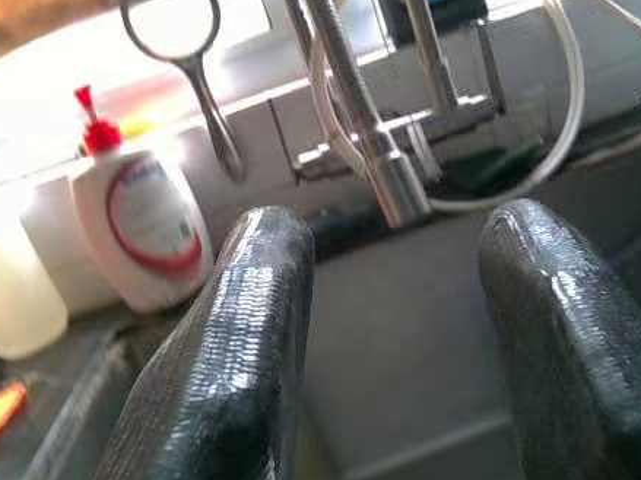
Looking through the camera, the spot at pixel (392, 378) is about 51 centimeters away.
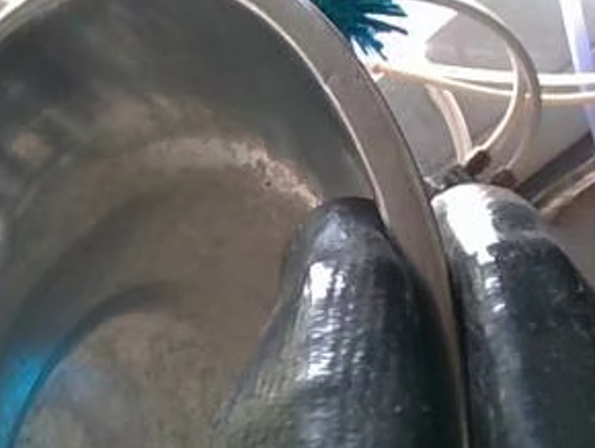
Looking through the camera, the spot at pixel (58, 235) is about 20 centimeters away.
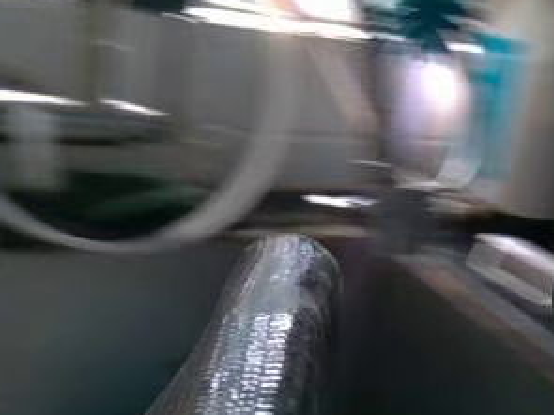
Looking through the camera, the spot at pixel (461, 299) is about 45 centimeters away.
